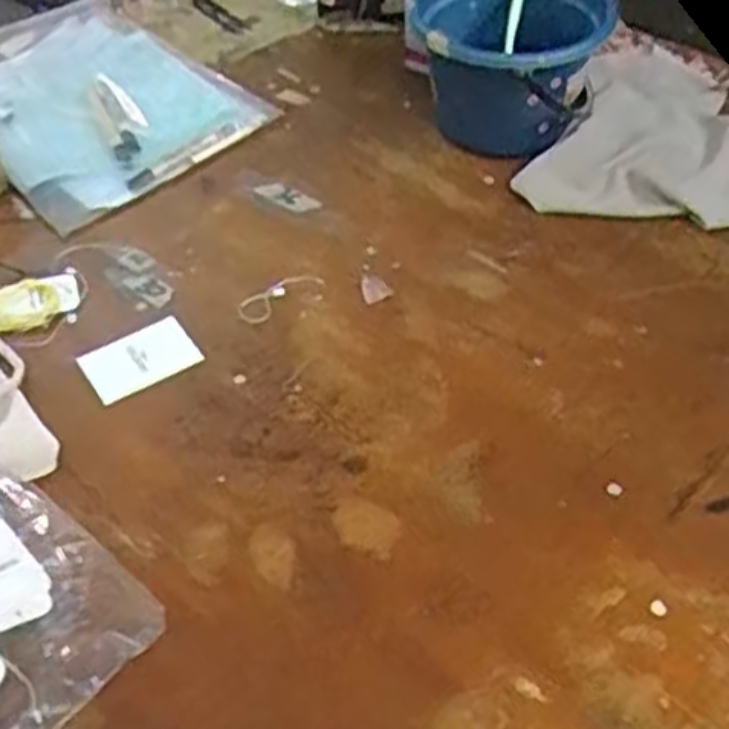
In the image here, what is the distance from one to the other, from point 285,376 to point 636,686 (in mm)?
356

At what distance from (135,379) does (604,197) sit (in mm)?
455

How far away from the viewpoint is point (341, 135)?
1.003 m

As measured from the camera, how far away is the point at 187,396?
0.819 meters

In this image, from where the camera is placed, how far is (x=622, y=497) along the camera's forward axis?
735 millimetres

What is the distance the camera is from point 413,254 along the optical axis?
902 mm

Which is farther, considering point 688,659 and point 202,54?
point 202,54

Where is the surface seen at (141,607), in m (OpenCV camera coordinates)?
(-0.148, 0.161, 0.668)

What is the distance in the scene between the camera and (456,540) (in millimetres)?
717

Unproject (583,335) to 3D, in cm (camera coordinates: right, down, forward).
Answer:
(18.1, -2.4, 83.7)

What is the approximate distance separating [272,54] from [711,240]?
1.737 feet

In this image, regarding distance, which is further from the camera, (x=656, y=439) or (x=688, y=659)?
(x=656, y=439)

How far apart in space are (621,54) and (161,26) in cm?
52.4

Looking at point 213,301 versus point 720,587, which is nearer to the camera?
point 720,587

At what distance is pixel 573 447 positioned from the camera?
2.511 ft

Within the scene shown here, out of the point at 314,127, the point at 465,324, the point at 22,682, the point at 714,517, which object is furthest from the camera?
the point at 314,127

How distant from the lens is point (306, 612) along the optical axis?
0.682 m

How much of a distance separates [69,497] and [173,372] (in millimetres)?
144

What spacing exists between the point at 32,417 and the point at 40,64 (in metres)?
0.524

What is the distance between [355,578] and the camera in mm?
700

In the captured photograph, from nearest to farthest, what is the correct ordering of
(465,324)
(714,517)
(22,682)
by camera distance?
(22,682)
(714,517)
(465,324)

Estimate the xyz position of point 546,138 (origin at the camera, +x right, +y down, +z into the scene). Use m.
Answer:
(0.176, -0.219, 0.970)

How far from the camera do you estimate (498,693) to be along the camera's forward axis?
640mm
